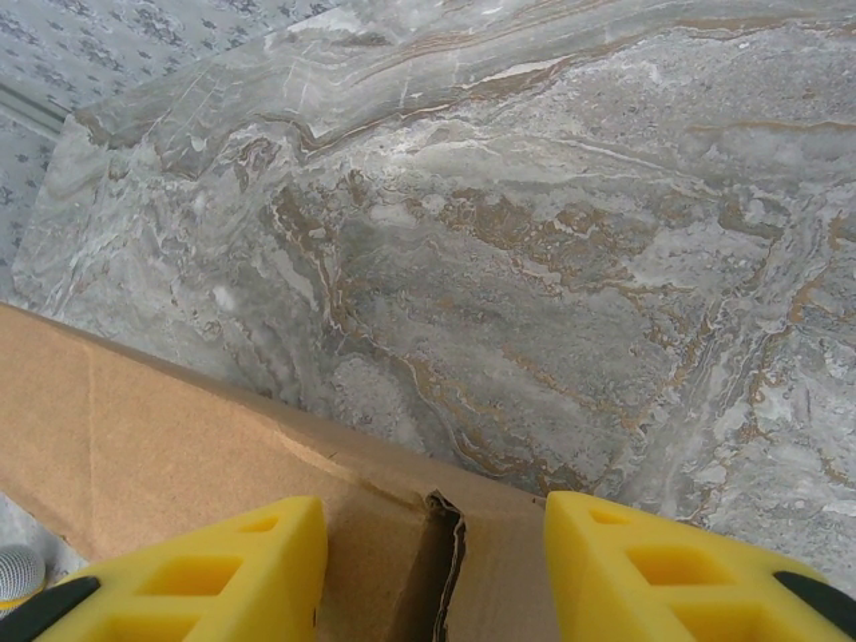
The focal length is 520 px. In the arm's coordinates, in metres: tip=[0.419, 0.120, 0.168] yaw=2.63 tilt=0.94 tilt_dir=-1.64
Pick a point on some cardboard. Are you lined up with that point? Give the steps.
Cardboard: at (129, 451)
Spot straight below the gripper: (435, 519)
Offset right in the picture ≈ -0.080 m
Offset up in the picture ≈ 0.017 m
Picture right, in the arm's axes = (cos(yaw), sin(yaw)) = (cos(2.63), sin(2.63)) = (-0.872, 0.490)
Picture up, in the arm's axes = (-sin(yaw), cos(yaw)) = (-0.490, -0.872)
Move = offset right · picture right + offset up · picture up = -0.080 · (-0.872, 0.490) + 0.017 · (-0.490, -0.872) = (0.061, -0.054) m
Target = tip + move = (0.419, 0.120) + (0.061, -0.054) = (0.480, 0.066) m
Distance to move = √(0.061² + (-0.054)²) = 0.081 m
Lined up (within 0.02 m)? 0.081 ≥ 0.02, so no
